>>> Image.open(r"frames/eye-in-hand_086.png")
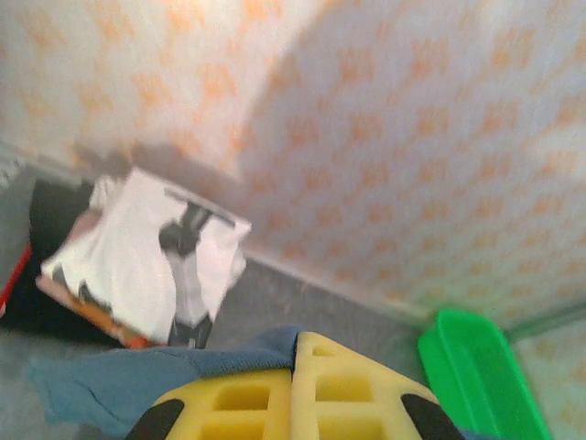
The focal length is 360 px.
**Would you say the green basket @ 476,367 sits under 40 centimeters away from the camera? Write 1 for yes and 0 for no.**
0

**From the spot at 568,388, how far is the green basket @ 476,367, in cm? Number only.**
18

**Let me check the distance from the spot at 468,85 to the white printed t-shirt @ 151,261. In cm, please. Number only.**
48

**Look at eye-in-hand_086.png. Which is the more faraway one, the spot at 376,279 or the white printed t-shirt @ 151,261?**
spot at 376,279

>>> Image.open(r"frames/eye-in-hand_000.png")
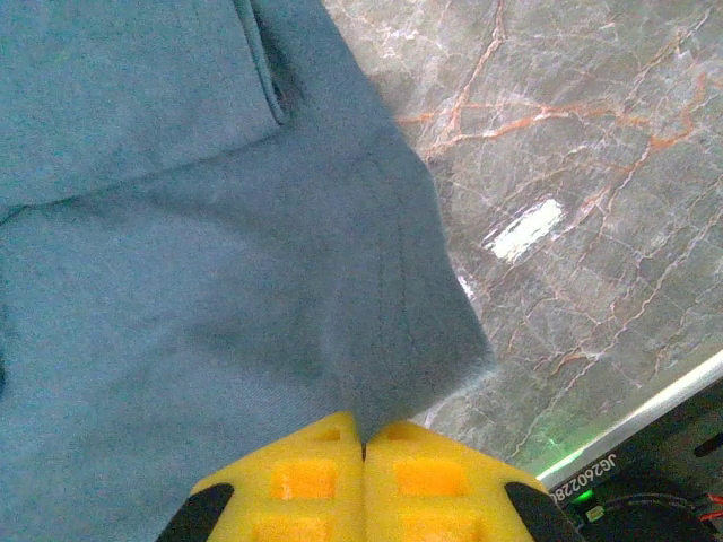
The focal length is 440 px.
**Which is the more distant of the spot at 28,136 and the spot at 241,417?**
spot at 241,417

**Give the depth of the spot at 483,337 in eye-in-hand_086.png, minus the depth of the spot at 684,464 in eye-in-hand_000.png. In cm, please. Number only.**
72

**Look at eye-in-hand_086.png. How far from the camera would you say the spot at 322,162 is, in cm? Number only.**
58

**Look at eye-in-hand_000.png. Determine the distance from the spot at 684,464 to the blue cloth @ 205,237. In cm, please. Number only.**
22

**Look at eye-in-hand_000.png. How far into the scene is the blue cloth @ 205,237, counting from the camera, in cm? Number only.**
16

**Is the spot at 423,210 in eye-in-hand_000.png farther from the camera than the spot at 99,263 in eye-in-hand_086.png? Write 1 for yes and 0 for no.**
0

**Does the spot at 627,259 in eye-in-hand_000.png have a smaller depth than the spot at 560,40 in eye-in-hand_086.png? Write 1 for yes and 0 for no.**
1

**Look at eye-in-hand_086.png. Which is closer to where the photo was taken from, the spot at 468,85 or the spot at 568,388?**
spot at 468,85

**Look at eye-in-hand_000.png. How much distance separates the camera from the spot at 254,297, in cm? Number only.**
17

